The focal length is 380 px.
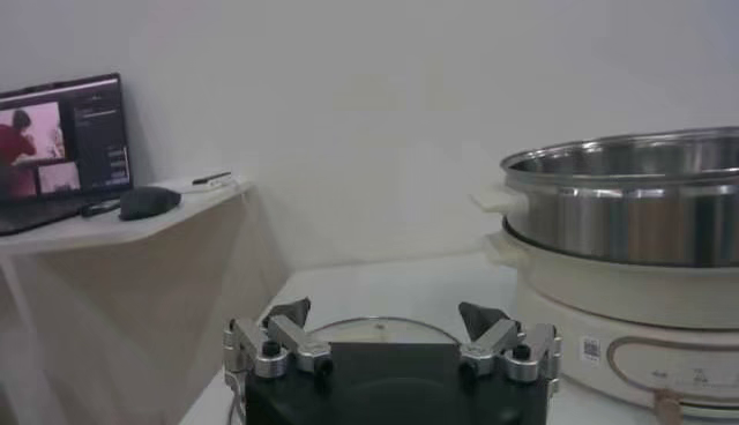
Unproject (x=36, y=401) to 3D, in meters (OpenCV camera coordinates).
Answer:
(-0.897, 0.500, 1.010)

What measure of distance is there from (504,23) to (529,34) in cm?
4.9

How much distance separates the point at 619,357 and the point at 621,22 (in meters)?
0.577

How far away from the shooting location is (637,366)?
0.334 meters

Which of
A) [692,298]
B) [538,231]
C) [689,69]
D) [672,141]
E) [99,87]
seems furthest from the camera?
[99,87]

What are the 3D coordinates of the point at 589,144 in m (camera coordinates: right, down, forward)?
(0.300, -0.095, 0.518)

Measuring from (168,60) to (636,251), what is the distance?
852mm

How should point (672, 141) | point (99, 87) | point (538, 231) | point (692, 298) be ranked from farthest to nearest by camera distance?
point (99, 87) > point (672, 141) > point (538, 231) > point (692, 298)

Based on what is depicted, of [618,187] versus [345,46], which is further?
[345,46]

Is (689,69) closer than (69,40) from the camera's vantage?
Yes

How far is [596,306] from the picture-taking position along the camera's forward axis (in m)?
0.348

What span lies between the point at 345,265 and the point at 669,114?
2.186 feet

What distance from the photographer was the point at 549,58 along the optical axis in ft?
2.230

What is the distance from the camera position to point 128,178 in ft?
2.609

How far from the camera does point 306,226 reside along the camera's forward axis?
814mm

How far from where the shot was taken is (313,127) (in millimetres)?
762

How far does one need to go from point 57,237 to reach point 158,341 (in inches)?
20.57

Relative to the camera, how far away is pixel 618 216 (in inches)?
12.30

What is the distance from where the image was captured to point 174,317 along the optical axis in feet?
2.983

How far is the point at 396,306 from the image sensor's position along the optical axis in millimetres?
611

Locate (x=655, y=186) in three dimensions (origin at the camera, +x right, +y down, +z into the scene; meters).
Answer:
(0.220, -0.021, 0.292)

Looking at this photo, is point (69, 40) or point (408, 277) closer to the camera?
point (408, 277)

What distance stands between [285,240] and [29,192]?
1.896ft
